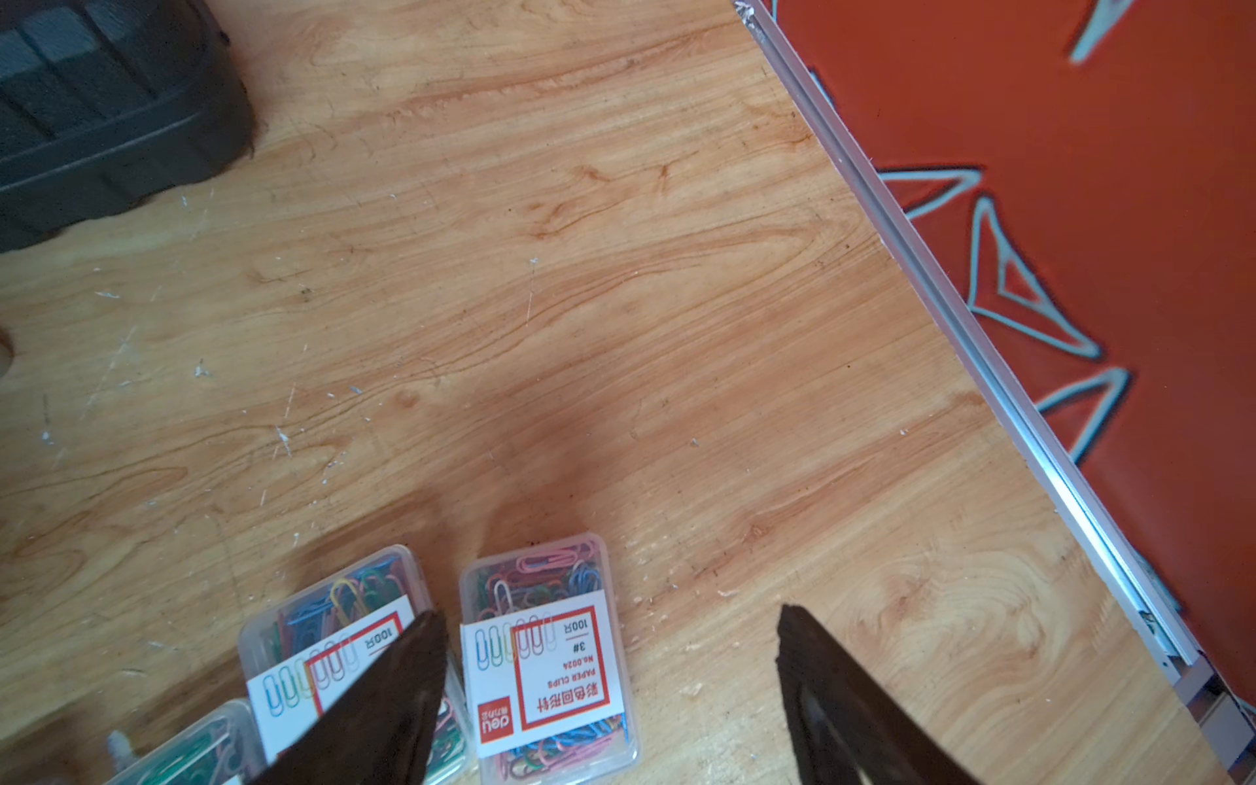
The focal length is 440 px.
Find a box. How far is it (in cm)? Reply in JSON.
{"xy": [543, 647], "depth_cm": 14.5}
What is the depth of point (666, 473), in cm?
19.5
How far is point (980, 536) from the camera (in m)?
0.209
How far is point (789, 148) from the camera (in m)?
0.259
